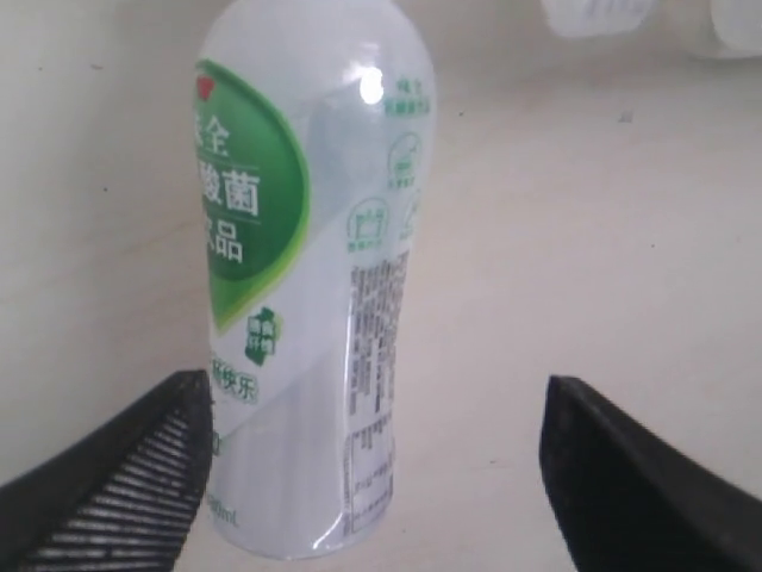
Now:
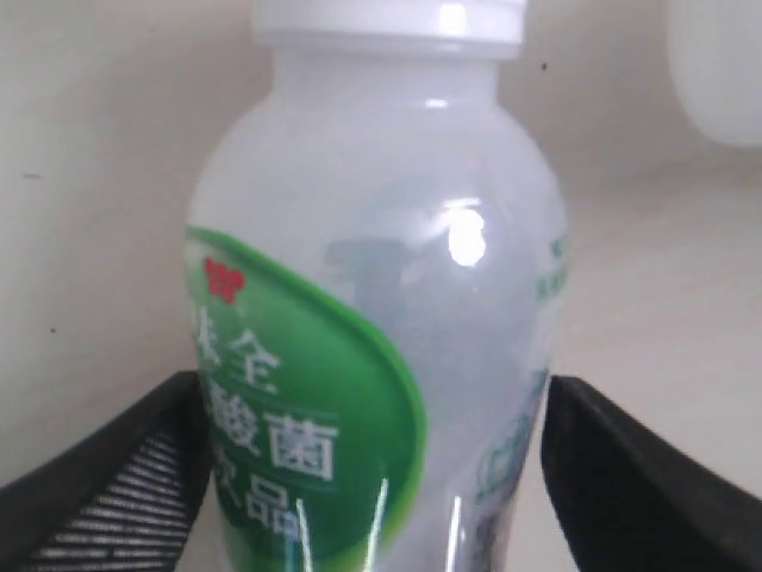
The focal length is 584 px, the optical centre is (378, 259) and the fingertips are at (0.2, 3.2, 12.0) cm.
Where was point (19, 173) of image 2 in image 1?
[88, 64]
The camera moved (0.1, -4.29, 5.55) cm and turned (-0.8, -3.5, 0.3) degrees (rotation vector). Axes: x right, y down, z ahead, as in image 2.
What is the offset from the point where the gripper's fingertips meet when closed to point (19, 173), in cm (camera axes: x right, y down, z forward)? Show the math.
Same point in image 1: (88, 64)
Lens distortion: small
Without the rotation = (88, 64) rotated by (0.8, 3.5, -0.3) degrees = (129, 62)
Parallax in y = 62 - 173 = -111 px
Pixels from centre = 62 - 259 = -197 px
Depth = (focal length · move down - pixels from centre · move ahead) / parallax = (584 · (-4.29) - (-197) · 5.55) / (-111) = (-2505.36 - (-1093.35)) / (-111) = -1412.01 / (-111) = 12.7 cm
Right of the camera = (x - centre x) · depth / focal length = (19 - 378) · 12.7 / 584 = -7.8 cm
Down from the camera = (y - centre y) · depth / focal length = (173 - 259) · 12.7 / 584 = -1.9 cm
From the fingertips = (right, down, depth) - fingertips = (-7.8, -1.9, 12.7) - (0.2, 3.2, 12.0) = (-8.0, -5.1, 0.7) cm
Between the fingers? no
